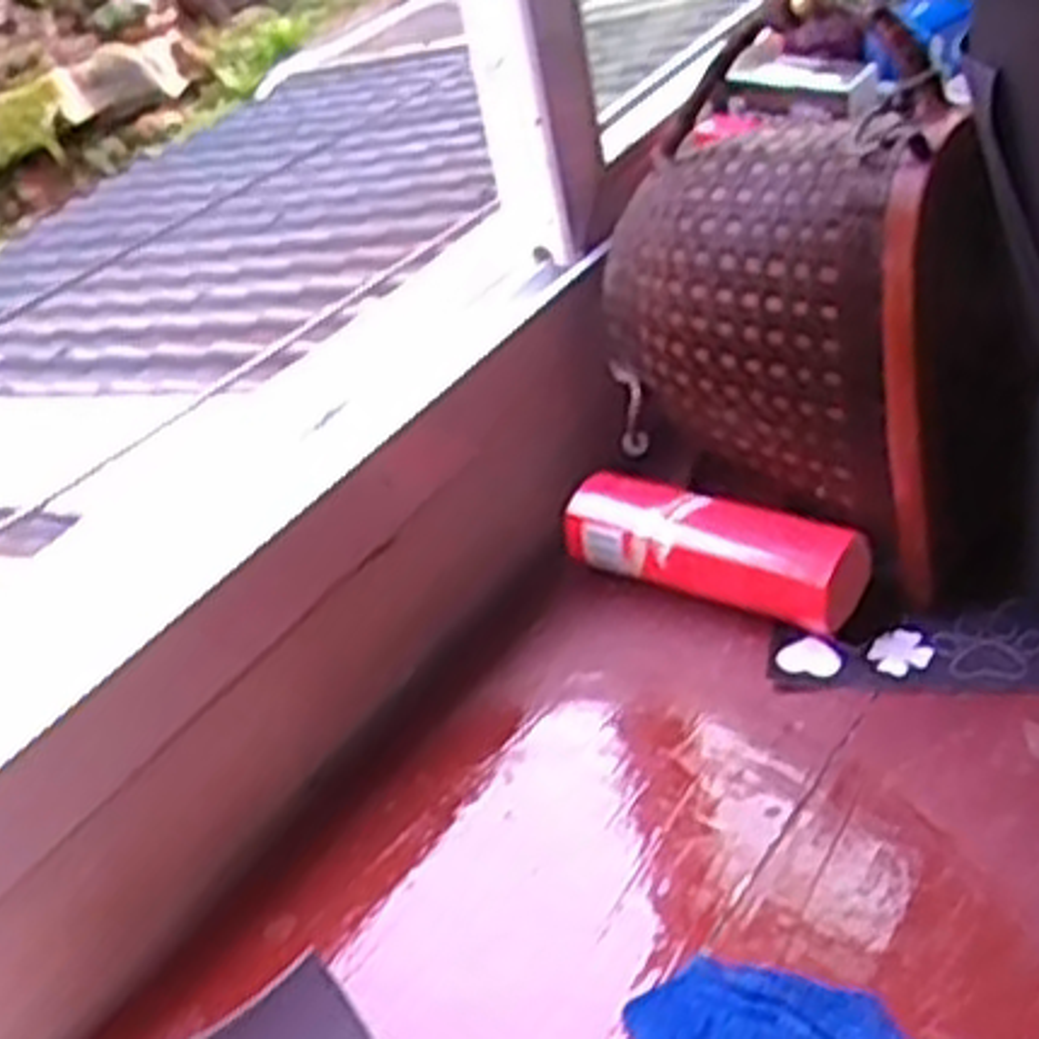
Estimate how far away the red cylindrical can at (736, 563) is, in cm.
74.7
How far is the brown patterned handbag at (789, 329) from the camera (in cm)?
71.4
